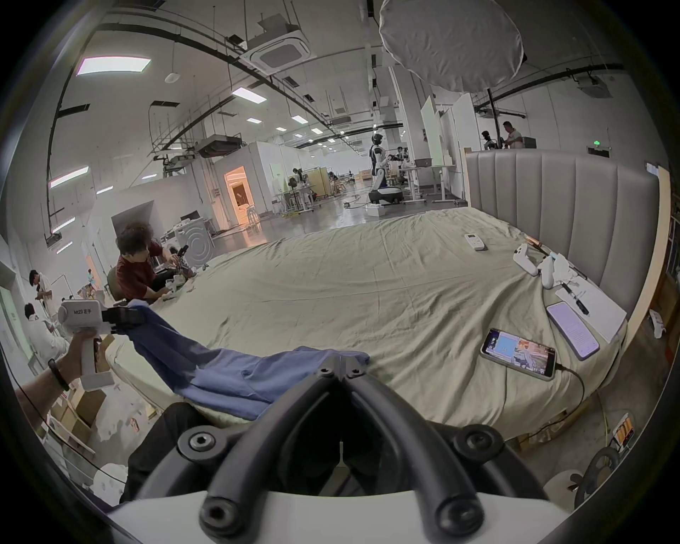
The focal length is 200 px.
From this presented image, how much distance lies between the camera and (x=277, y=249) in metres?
1.12

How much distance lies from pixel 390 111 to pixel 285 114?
3.95 meters

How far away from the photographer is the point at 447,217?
0.96m

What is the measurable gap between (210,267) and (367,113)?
7987 millimetres

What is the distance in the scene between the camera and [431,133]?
3213mm

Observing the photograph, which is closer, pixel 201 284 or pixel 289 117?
pixel 201 284

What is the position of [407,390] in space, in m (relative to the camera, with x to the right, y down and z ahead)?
(0.105, 0.186, 0.270)

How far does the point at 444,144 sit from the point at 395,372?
168.47 inches

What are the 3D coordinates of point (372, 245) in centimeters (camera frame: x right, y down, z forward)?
(13.5, -11.1, 83.6)

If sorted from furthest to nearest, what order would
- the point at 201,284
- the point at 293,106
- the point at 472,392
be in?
the point at 293,106 → the point at 201,284 → the point at 472,392

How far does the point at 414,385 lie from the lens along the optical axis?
0.895 ft

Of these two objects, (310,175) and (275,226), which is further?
(310,175)

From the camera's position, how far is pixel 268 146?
649.2cm

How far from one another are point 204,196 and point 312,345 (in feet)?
27.69

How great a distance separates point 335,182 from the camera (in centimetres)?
684.1

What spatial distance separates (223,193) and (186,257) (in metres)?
5.94

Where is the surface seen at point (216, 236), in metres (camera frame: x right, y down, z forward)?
(-4.558, -1.308, 6.444)

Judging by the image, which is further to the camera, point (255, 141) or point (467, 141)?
point (255, 141)

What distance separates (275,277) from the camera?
0.77 m

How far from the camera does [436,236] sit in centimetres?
77.4

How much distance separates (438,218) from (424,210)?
2.42 metres

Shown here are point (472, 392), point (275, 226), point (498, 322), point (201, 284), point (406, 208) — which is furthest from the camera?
point (275, 226)

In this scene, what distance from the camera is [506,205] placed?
2.220 ft
